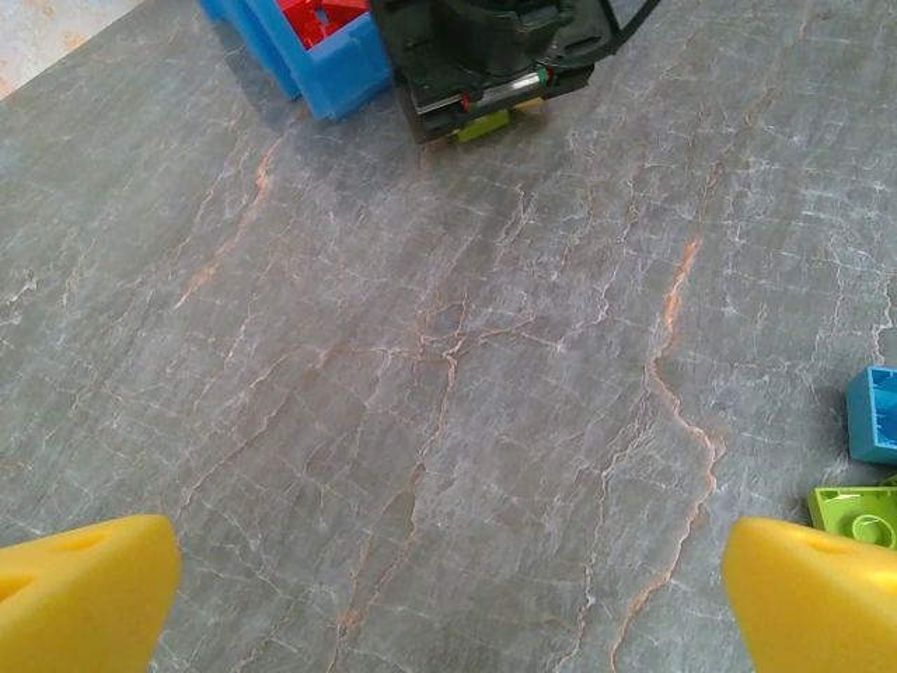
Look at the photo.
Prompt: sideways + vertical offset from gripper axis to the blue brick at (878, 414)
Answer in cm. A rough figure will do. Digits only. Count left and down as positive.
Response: [-16, 4]

